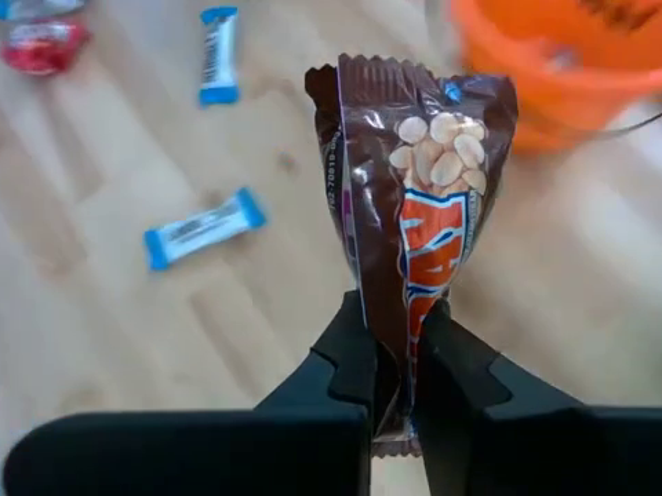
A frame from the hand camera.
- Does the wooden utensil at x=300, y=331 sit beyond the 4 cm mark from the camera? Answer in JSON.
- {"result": null}
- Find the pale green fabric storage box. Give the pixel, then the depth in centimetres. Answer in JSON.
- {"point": null, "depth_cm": null}
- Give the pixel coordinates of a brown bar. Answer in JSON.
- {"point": [419, 207]}
